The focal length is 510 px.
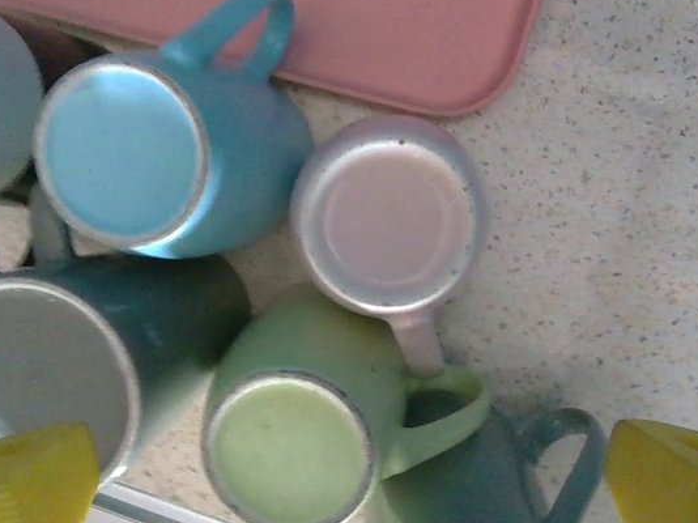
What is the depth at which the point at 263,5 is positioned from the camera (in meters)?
0.19

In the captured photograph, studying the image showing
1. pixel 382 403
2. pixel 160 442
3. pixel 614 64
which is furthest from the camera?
pixel 160 442

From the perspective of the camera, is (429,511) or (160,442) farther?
(160,442)

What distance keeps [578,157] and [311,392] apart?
17.1 cm

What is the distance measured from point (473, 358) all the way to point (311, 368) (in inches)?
4.77

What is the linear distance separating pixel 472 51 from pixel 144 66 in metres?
0.15

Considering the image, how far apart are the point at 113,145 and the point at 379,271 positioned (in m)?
0.09

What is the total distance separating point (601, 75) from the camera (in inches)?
9.31

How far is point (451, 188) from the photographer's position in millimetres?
149

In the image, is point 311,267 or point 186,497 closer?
point 311,267

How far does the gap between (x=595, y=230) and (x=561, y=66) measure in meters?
0.08

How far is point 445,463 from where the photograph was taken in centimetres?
20.2

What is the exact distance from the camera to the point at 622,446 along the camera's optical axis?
0.09 m

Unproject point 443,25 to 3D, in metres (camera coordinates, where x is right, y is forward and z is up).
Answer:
(0.044, 0.237, 0.110)

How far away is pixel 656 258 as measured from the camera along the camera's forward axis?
9.63 inches

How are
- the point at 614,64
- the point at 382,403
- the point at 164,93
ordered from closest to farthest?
the point at 164,93, the point at 382,403, the point at 614,64

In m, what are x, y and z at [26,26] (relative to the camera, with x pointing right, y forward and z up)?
(-0.130, 0.202, 0.095)

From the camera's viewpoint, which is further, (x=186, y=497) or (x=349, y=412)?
(x=186, y=497)

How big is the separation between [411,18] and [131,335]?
18.5 cm

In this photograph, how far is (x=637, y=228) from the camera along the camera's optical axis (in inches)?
9.59

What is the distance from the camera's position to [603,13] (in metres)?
0.23

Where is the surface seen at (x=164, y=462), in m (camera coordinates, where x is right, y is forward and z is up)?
(-0.102, 0.280, -0.111)

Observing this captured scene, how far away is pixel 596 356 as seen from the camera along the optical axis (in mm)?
253
